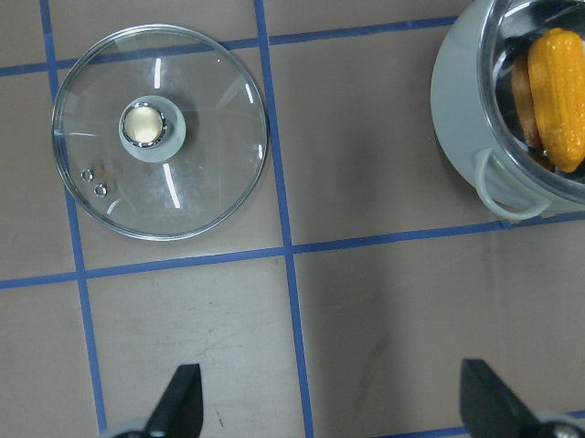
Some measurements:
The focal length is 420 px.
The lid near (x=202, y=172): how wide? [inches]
9.5 inches

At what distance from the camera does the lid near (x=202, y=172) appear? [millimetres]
479 millimetres

